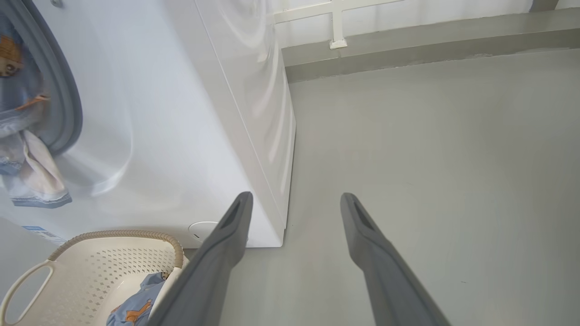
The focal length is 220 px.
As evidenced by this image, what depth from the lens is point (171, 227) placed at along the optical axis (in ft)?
1.262

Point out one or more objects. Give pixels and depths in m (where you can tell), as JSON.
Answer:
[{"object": "garment", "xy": [31, 172]}, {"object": "grey gasket", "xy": [68, 104], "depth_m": 0.231}, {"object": "low ledge", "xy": [408, 50], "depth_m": 0.806}]

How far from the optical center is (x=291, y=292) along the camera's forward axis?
0.381 m

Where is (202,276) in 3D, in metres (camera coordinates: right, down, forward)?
(-0.025, 0.032, 0.063)

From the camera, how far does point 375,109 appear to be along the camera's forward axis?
2.264 ft

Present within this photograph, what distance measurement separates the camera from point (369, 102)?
0.724 metres

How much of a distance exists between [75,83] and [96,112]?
0.034 metres

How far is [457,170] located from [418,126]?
0.168 m

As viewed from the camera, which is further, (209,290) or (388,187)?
(388,187)

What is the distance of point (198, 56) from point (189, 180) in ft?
0.516

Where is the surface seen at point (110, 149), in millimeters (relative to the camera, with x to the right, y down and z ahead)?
(-226, -19, 275)

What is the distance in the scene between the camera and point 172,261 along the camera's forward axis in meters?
0.397

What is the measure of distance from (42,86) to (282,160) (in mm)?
365

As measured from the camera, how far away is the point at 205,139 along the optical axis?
0.231 m

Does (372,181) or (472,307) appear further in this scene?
(372,181)

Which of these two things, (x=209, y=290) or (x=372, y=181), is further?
(x=372, y=181)

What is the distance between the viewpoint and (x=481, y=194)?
1.402 feet

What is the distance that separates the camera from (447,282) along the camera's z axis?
0.341m
